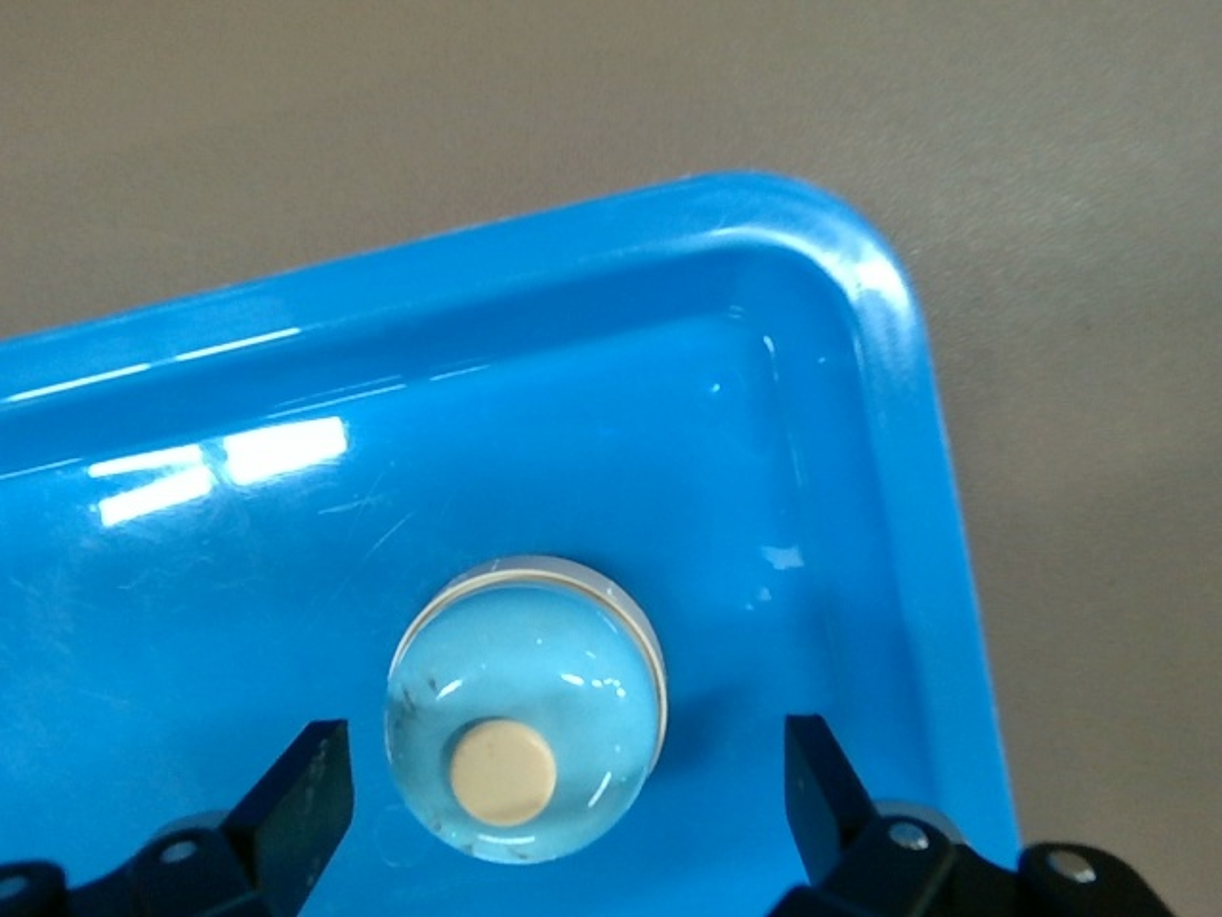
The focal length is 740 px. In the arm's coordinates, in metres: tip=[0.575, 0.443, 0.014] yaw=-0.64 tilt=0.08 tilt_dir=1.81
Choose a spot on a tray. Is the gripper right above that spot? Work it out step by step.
Tray: at (663, 386)
Spot straight below the gripper: (567, 730)
Error right in the picture ≈ 0.022 m
Error up in the picture ≈ 0.076 m
Picture right, in the arm's axes = (cos(yaw), sin(yaw)) = (cos(-0.64), sin(-0.64)) = (0.802, -0.597)
Picture up, in the arm's axes = (-sin(yaw), cos(yaw)) = (0.597, 0.802)
Move = error right × picture right + error up × picture up = 0.022 × (0.802, -0.597) + 0.076 × (0.597, 0.802) = (0.063, 0.048) m
New position = tip + move = (0.575, 0.443) + (0.063, 0.048) = (0.638, 0.491) m
Distance to move = √(0.063² + 0.048²) = 0.079 m
Lined up (within 0.02 m)? 0.079 ≥ 0.02, so no
